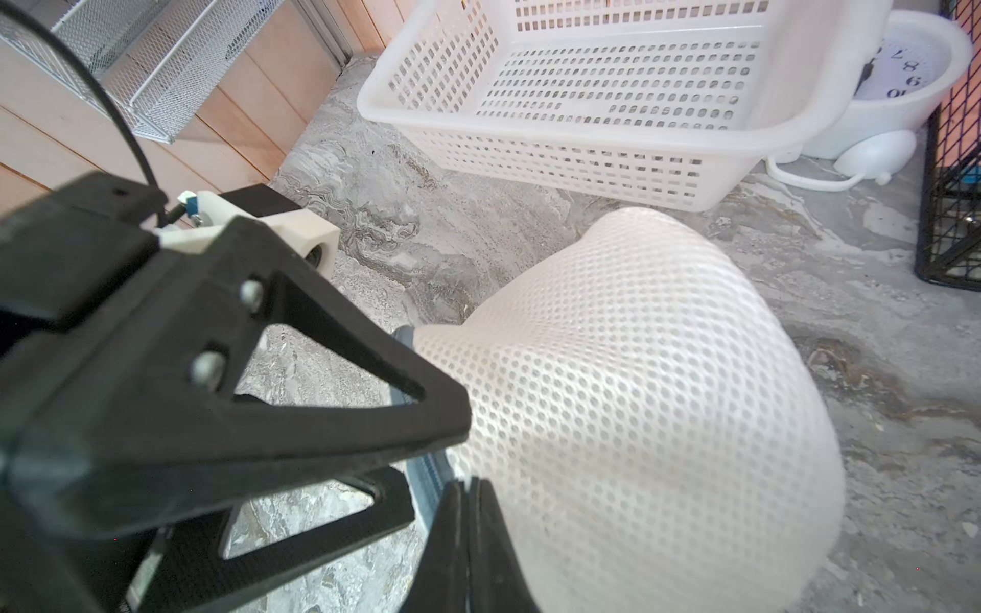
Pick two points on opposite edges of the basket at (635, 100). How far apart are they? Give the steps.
Actual span ~ 33.9 cm
Edges: (357, 105), (846, 105)
Apparent span = 846 - 357 = 489 px
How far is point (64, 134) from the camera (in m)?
0.422
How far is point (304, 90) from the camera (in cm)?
64.0
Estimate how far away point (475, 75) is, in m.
0.421
